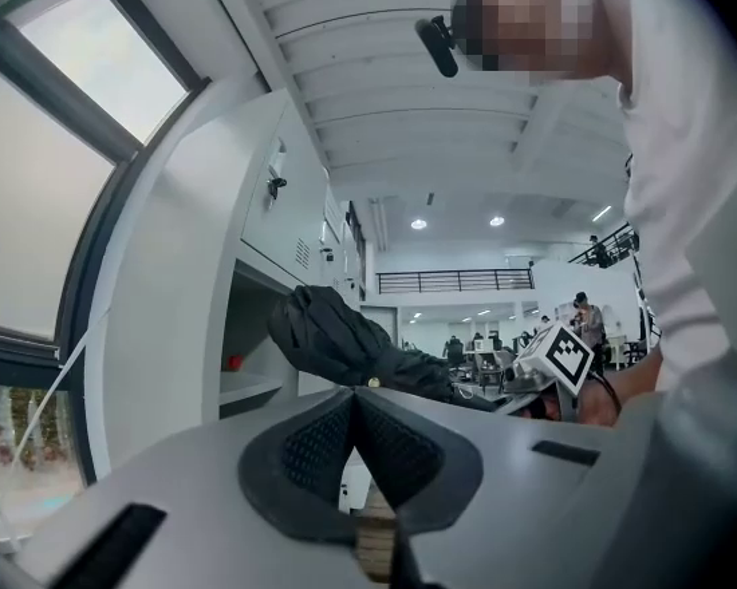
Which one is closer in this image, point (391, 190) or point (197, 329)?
point (197, 329)

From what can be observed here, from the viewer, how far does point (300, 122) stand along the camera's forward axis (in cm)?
46.2

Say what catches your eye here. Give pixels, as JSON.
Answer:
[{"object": "umbrella", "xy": [342, 342]}]

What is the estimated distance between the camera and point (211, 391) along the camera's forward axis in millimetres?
202

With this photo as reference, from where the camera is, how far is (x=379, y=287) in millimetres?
6053

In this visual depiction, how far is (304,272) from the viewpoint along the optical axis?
0.512m

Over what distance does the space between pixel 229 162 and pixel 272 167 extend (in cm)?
8.7

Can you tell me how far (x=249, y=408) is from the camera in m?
0.465

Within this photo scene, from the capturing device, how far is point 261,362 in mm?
496

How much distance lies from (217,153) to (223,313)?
366 mm

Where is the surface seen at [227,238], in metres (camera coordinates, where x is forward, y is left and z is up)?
(0.244, 0.202, 0.081)

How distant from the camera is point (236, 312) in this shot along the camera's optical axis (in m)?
0.545

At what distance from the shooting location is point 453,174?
5.655ft

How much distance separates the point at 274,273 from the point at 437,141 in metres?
1.953

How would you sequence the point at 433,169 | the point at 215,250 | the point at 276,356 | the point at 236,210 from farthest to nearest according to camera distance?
1. the point at 433,169
2. the point at 276,356
3. the point at 236,210
4. the point at 215,250

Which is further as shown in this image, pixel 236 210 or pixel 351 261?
pixel 351 261

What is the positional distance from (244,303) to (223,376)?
23.5cm

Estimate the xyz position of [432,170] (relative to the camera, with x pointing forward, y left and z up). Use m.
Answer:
(1.753, -0.634, 1.188)
